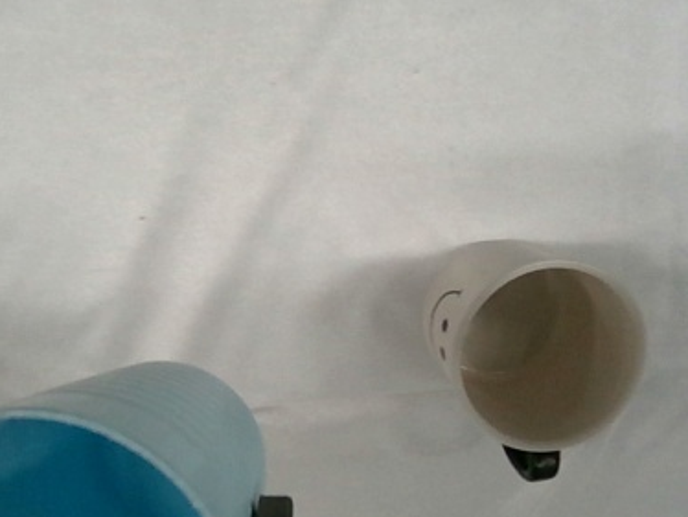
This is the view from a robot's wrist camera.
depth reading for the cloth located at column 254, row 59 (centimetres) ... 38.4
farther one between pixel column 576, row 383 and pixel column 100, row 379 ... pixel column 576, row 383
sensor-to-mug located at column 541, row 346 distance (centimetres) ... 42.6
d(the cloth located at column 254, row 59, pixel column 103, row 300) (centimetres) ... 15.9
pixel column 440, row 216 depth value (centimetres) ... 41.0
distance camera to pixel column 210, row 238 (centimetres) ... 39.8
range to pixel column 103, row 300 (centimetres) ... 39.8
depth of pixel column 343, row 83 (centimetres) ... 39.1
